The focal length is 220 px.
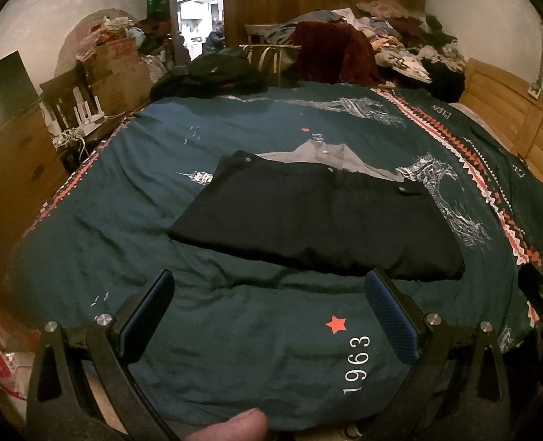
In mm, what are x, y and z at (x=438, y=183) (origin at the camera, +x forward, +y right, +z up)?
(492, 467, 98)

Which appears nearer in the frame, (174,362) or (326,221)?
(174,362)

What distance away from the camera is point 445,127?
72.9 centimetres

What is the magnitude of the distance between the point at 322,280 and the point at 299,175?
0.235 metres

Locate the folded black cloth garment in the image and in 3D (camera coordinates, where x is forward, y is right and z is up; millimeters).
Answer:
(317, 216), at (393, 83, 7)

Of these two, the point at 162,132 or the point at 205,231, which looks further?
the point at 162,132

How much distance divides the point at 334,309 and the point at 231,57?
3.685ft

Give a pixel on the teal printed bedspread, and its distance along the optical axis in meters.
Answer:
(234,342), 0.262 meters

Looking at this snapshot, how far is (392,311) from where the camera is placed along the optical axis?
80 millimetres

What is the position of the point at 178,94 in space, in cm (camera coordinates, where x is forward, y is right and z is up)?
(89.9, -45.7, 61.3)

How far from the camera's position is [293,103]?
843 mm

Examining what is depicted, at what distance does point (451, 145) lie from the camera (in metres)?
0.625

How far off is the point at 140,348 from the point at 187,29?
2855mm

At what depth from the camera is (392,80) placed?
1.234 m

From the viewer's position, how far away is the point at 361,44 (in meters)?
1.081

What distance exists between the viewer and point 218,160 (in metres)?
0.531

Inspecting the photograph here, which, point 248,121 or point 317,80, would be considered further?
point 317,80

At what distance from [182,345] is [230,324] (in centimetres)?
7.4

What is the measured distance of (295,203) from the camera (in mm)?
408
